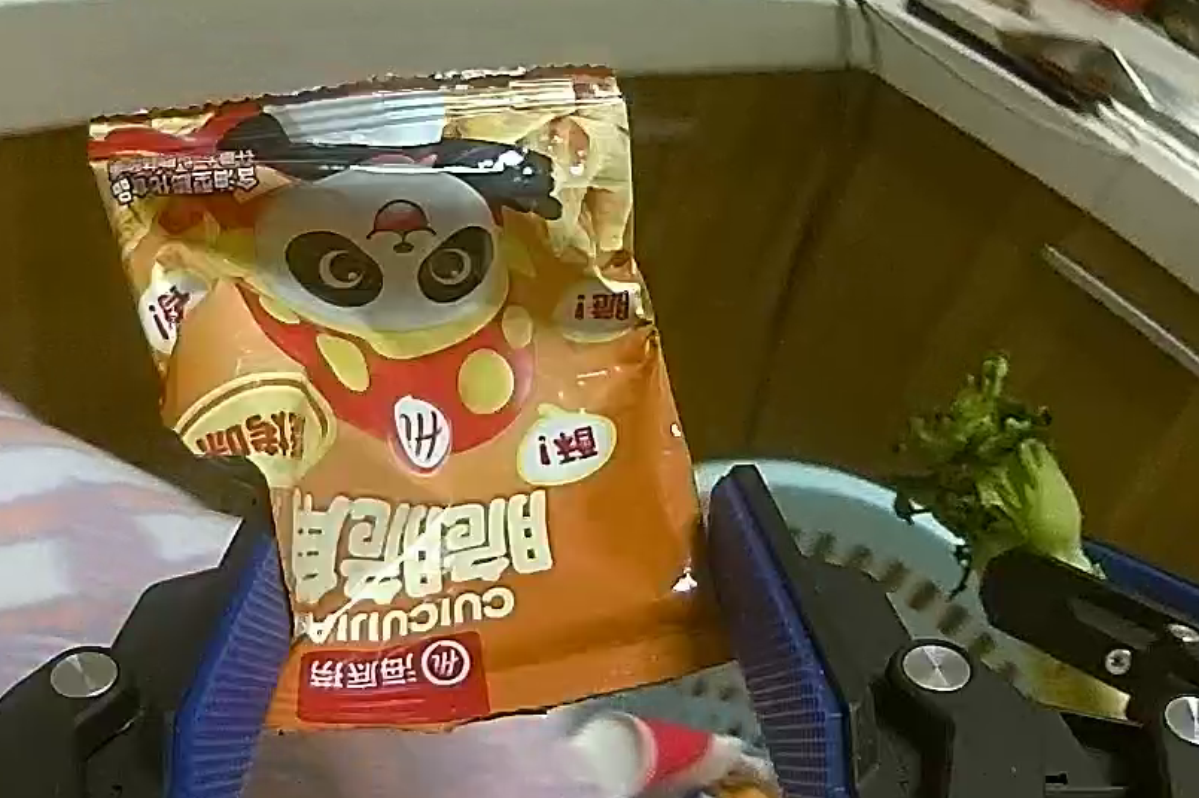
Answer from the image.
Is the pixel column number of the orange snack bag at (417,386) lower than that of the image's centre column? yes
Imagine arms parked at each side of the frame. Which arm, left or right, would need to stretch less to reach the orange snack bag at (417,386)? left
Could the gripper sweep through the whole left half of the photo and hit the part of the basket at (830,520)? no
